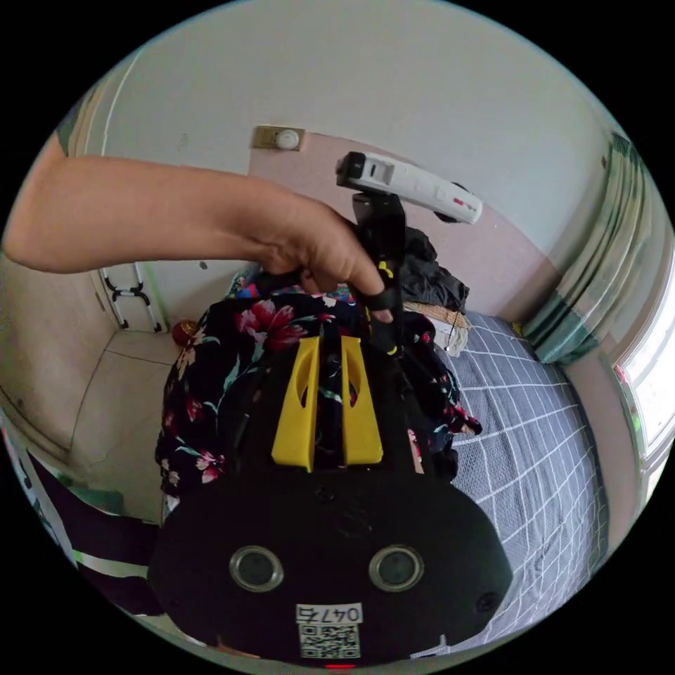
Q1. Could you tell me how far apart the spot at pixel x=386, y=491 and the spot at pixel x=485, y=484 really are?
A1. 575 mm

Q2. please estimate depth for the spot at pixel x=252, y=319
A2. 226 mm

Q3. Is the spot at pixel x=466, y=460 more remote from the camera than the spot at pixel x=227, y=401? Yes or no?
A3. yes

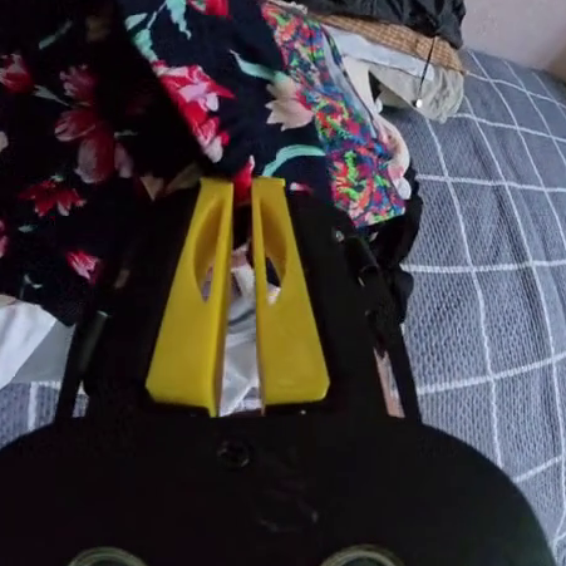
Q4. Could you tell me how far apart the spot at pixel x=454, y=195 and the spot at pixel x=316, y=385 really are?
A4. 590 mm

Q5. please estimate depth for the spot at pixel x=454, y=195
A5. 557 mm

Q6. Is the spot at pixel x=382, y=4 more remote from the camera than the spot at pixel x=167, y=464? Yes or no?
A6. yes

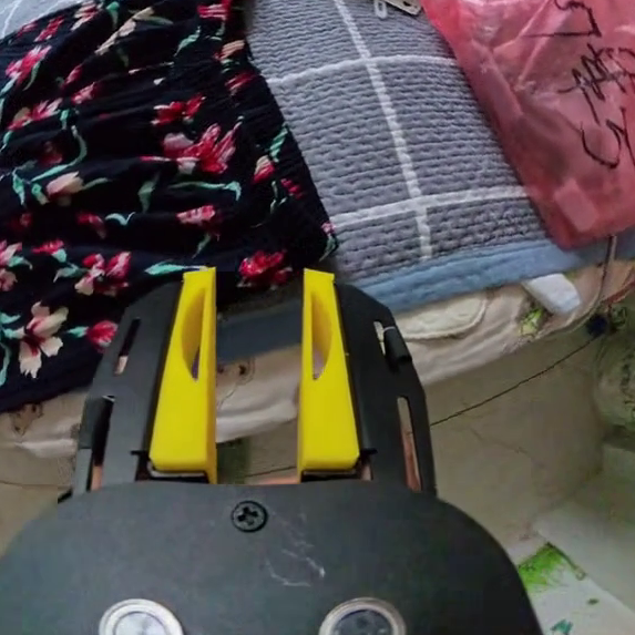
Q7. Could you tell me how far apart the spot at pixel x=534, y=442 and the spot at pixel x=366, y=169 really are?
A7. 939 mm

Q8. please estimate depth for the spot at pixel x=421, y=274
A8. 245 mm

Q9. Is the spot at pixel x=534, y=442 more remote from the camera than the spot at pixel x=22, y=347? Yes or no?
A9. yes

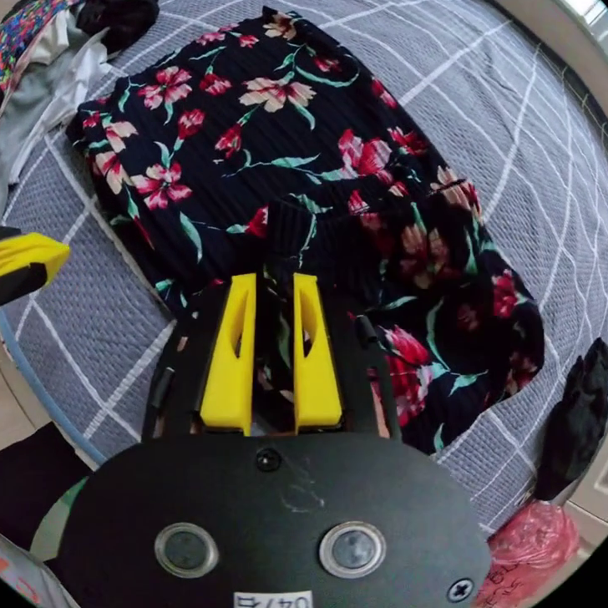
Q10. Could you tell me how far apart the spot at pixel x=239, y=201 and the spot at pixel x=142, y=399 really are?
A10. 226 mm

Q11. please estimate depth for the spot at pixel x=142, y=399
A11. 202 mm

